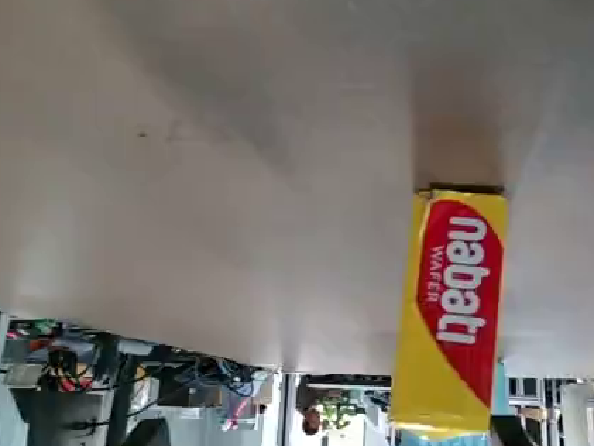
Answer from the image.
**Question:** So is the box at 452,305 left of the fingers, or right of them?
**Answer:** Right

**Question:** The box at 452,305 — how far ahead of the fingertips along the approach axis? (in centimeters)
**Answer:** 4.6 cm

